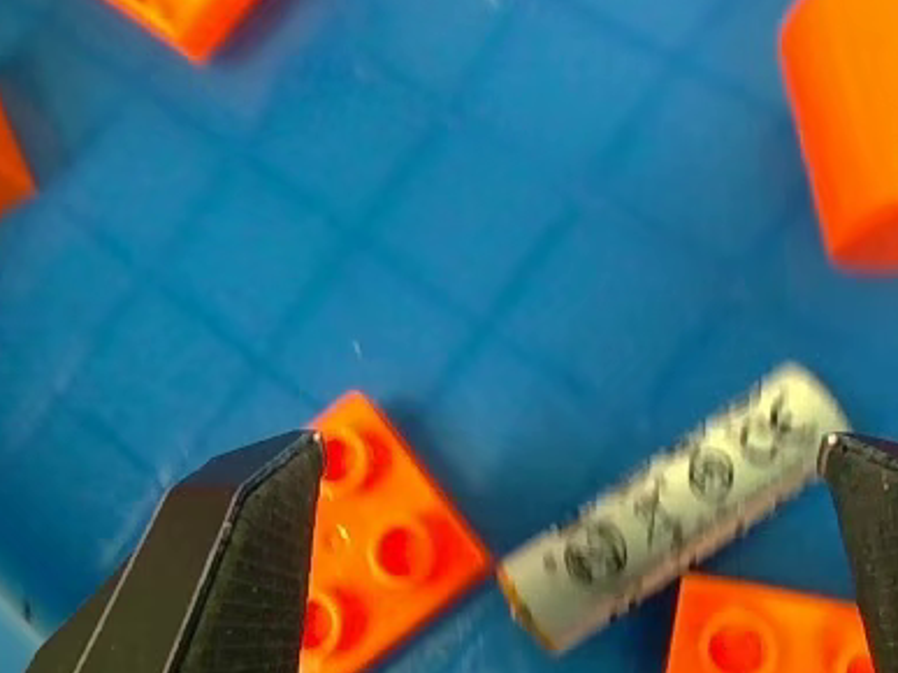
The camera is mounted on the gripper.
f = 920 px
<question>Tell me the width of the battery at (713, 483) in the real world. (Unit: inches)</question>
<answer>0.6 in.</answer>
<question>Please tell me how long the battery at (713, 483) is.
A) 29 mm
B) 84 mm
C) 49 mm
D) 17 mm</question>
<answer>C) 49 mm</answer>
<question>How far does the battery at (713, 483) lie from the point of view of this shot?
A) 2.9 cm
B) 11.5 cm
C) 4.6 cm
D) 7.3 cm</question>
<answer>B) 11.5 cm</answer>
